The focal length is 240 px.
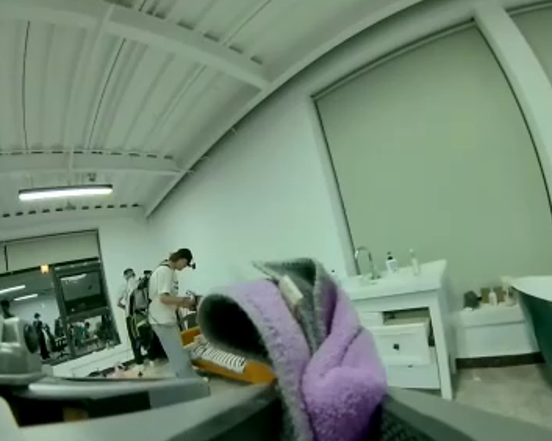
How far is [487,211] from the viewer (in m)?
1.209

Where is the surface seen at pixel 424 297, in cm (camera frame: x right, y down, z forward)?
(72.3, 36.7, 95.8)

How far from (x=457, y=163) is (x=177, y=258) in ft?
8.450

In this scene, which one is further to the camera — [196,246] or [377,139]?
[196,246]

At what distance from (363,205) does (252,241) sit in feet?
4.005

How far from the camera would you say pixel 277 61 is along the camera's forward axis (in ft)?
6.715

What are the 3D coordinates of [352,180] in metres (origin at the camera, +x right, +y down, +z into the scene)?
(0.631, -0.350, 1.922)

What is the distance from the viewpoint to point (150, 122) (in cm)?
253.3

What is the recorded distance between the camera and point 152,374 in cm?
264.7

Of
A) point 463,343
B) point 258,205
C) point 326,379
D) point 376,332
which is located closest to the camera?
point 326,379

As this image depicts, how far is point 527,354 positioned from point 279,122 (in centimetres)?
277.2

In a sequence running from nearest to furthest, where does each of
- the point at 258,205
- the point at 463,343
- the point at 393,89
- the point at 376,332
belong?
the point at 376,332
the point at 463,343
the point at 393,89
the point at 258,205

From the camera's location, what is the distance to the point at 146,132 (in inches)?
104.47

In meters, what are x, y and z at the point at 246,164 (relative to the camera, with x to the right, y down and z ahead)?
(-0.326, -0.600, 2.613)

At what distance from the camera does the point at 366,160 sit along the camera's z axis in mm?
1839

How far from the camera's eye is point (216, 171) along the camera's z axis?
300.3cm

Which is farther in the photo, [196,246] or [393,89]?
[196,246]

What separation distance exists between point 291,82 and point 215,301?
252.8 cm

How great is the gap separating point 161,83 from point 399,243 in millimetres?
2498

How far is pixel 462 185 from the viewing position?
133.3 cm

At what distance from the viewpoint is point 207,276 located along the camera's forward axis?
317.2 cm

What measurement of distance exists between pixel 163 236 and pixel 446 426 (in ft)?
15.254

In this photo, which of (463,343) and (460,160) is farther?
(460,160)
